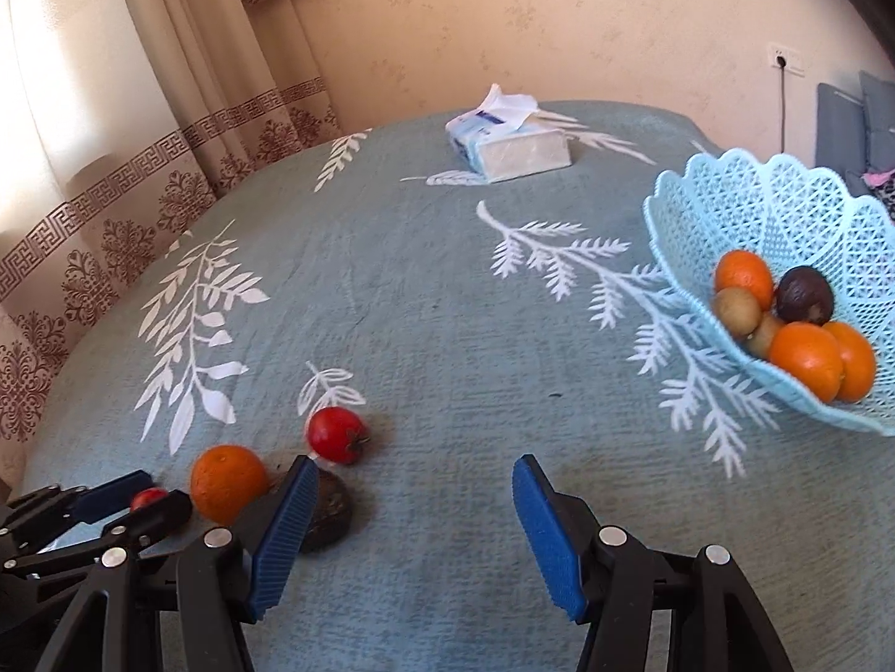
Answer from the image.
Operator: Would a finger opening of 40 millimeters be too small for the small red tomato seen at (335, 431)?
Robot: Nope.
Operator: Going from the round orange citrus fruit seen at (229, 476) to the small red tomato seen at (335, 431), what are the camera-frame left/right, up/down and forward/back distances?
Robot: Right 47 millimeters, up 20 millimeters, forward 13 millimeters.
